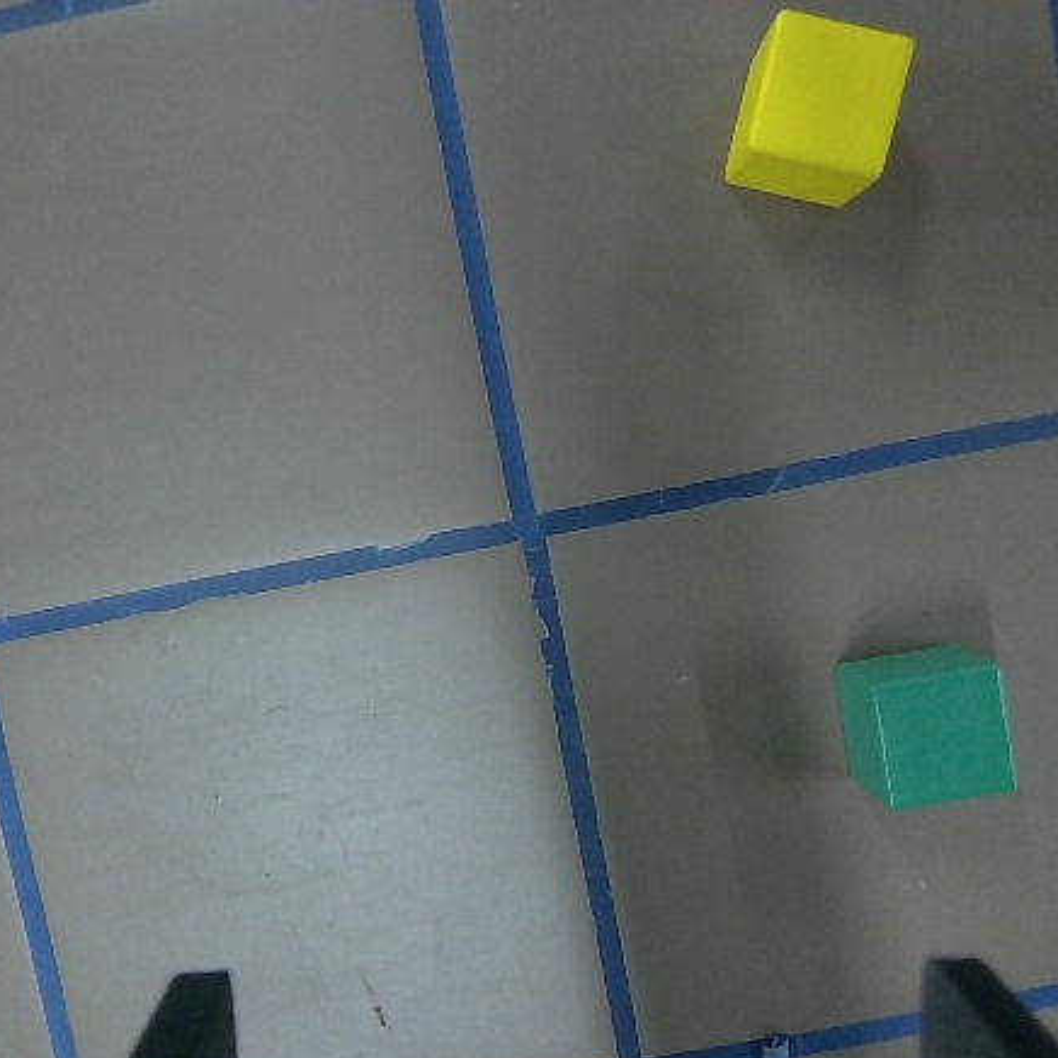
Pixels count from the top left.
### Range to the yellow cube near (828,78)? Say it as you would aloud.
fifteen inches

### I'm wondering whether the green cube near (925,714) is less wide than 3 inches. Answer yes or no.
yes

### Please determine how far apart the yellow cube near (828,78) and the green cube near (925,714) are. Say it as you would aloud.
nine inches

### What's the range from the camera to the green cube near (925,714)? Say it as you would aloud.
seventeen inches

